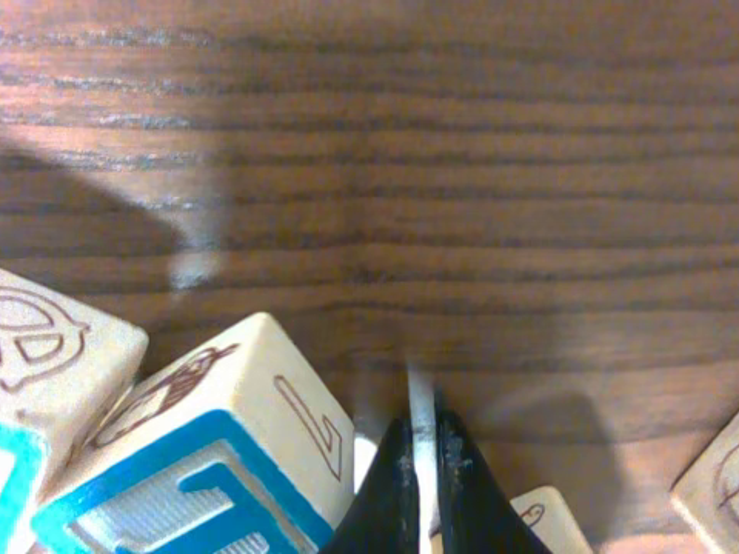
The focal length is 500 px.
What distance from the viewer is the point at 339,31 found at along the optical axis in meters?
0.07

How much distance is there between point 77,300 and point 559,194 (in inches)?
3.24

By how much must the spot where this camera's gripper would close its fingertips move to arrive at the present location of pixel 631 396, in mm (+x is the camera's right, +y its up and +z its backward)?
(45, 10, -1)

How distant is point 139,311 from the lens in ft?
0.28

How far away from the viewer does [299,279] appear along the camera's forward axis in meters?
0.09

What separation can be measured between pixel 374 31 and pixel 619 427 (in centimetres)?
8.7

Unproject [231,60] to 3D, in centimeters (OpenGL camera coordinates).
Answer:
(-2.0, 3.2, -7.6)

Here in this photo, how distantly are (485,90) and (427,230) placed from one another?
0.080ft

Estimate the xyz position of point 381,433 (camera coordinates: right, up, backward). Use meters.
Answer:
(0.002, -0.030, -0.096)

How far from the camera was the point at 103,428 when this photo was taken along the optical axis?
7.5 cm

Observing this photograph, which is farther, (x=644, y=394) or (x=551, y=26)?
(x=644, y=394)

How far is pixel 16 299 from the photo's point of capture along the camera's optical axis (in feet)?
0.26

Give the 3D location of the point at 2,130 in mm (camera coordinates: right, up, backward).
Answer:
(-54, 22, -78)

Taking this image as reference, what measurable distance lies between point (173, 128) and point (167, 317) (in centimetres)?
3.1

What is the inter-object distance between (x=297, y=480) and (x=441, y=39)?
67 mm

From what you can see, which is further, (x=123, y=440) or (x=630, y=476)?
(x=630, y=476)

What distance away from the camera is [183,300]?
86mm

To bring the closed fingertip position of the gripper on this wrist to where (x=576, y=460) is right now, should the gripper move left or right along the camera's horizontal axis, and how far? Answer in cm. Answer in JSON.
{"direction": "right", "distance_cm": 3.5}

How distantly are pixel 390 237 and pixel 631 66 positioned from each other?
4.8 centimetres

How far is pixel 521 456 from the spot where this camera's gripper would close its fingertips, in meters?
0.02

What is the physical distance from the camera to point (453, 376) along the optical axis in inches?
3.65

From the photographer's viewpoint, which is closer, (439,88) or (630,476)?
(439,88)

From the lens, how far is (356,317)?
8.9cm

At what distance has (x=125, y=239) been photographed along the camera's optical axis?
0.273 ft
